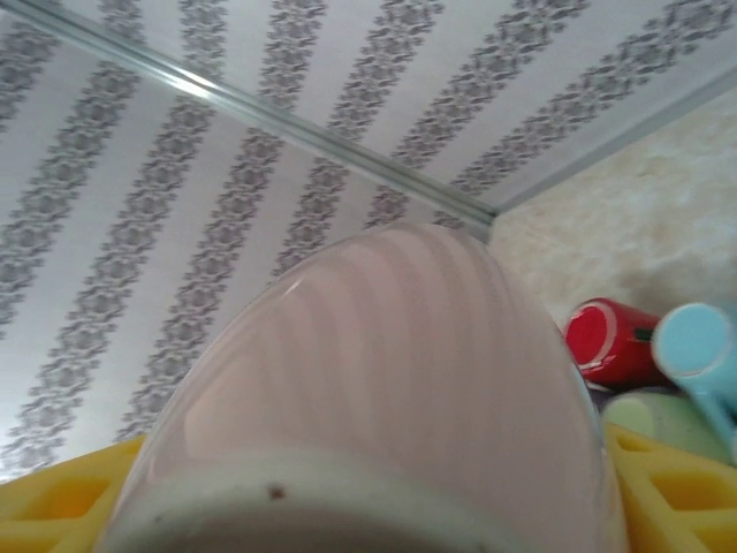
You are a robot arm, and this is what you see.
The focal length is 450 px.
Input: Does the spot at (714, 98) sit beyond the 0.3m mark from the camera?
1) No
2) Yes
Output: 2
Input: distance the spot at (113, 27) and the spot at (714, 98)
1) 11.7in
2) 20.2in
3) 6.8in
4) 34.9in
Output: 4
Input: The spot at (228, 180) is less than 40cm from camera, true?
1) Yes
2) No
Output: 2
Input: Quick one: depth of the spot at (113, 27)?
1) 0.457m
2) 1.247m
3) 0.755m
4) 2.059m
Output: 3
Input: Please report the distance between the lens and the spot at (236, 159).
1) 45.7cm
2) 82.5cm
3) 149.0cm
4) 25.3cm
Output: 2
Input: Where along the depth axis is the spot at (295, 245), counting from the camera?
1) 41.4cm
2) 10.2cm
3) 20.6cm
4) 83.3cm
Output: 4
